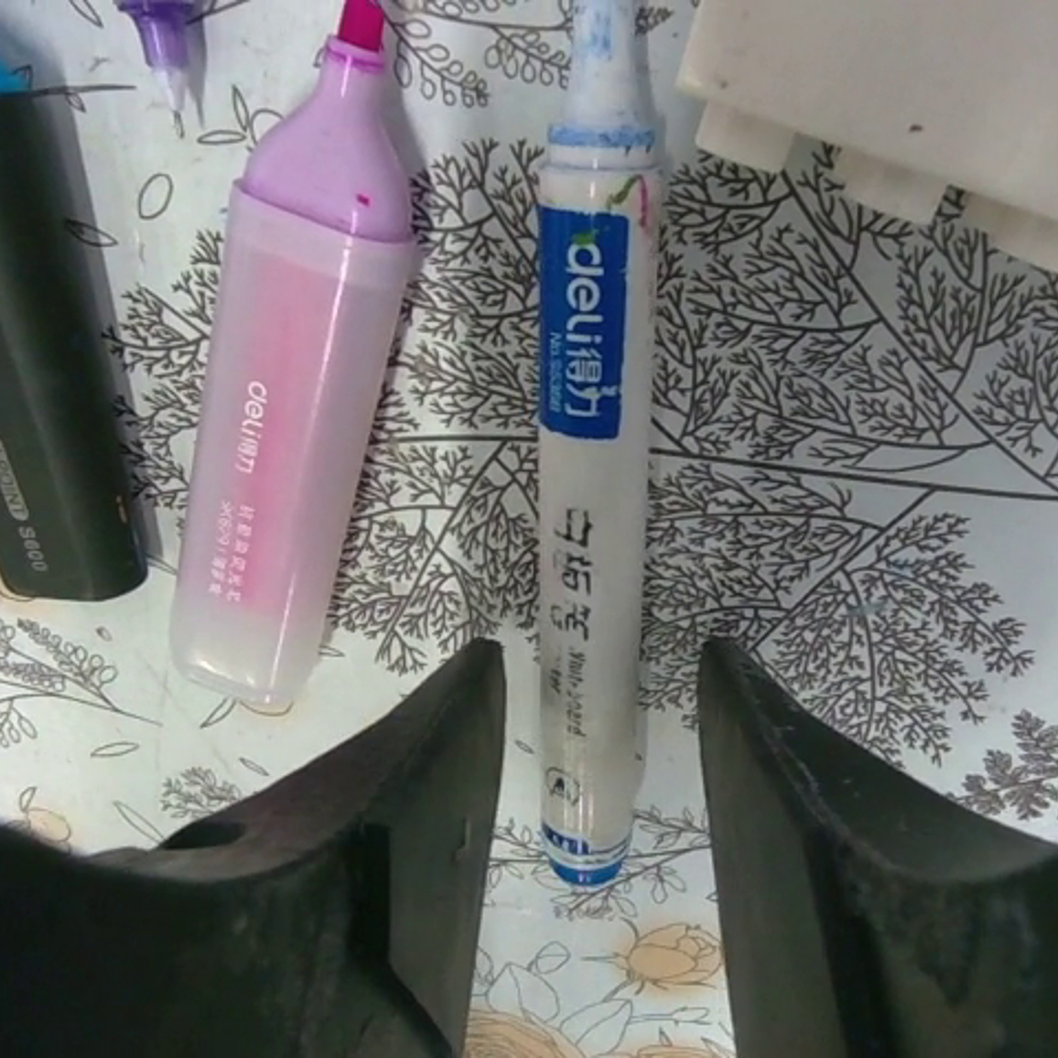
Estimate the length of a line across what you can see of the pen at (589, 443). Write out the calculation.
True span ≈ 1.4 cm
Edges: (538, 443), (649, 443)
Span in pixels = 649 - 538 = 111 px
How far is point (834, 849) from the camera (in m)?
0.068
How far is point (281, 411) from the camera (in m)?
0.127
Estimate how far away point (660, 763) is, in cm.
16.3
